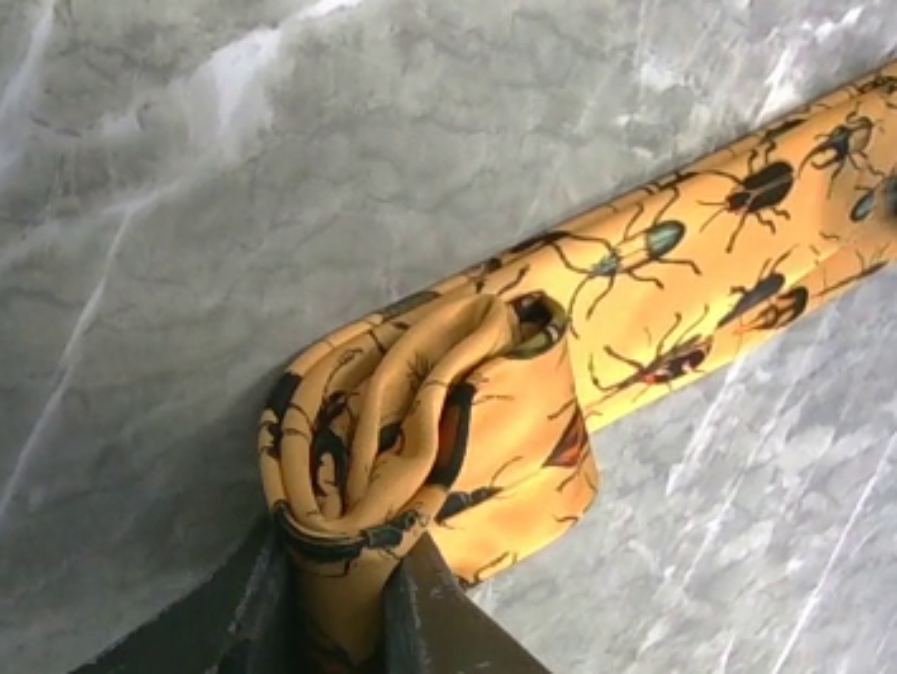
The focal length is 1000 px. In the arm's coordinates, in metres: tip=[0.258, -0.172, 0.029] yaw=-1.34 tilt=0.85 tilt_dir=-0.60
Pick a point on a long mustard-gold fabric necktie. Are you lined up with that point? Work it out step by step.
Long mustard-gold fabric necktie: at (437, 419)
Spot straight below the gripper: (273, 486)
Gap right in the image ≈ 0.008 m
Gap up in the image ≈ 0.019 m
Image right, in the arm's axes = (cos(yaw), sin(yaw)) = (cos(-1.34), sin(-1.34)) = (0.229, -0.973)
Image up, in the arm's axes = (-sin(yaw), cos(yaw)) = (0.973, 0.229)
Move = gap right · image right + gap up · image up = 0.008 · (0.229, -0.973) + 0.019 · (0.973, 0.229) = (0.020, -0.003) m
Target = tip + move = (0.258, -0.172) + (0.020, -0.003) = (0.278, -0.175) m
Length of the move = √(0.020² + (-0.003)²) = 0.02022 m
Lined up (within 0.02 m)? 0.02022 ≥ 0.02, so no
